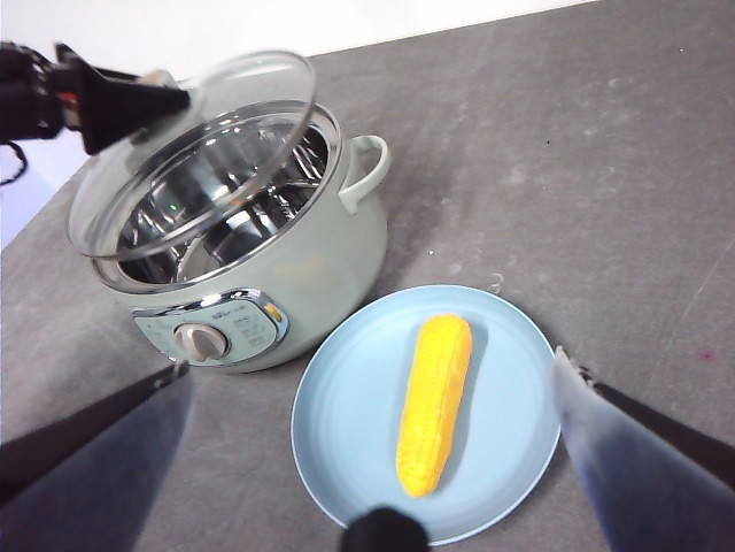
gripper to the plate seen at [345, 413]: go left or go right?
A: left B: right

A

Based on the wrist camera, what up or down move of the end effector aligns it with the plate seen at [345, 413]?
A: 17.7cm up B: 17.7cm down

B

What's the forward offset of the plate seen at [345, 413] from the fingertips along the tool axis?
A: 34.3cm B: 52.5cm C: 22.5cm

C

